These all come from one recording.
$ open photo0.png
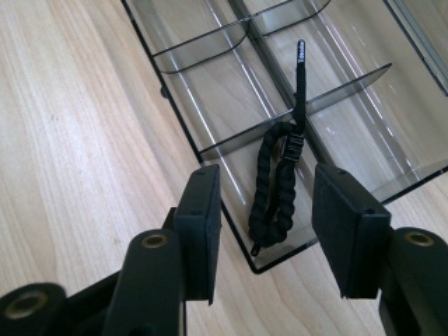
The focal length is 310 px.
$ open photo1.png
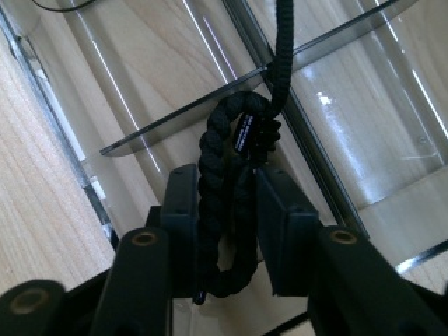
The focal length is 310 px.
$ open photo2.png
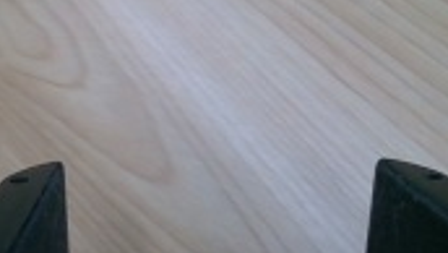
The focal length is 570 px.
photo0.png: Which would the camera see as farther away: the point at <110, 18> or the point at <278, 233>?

the point at <110, 18>

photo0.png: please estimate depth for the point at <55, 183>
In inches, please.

7.0 inches

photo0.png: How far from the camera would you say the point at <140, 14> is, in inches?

7.8 inches

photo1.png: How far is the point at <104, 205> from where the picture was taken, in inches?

4.6 inches

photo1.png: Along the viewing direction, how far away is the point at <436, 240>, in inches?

5.0 inches

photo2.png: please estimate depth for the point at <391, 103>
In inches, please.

6.3 inches

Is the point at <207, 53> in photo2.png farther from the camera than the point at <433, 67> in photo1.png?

yes

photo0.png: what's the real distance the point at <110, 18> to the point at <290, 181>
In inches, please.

6.0 inches

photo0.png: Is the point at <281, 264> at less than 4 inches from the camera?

no

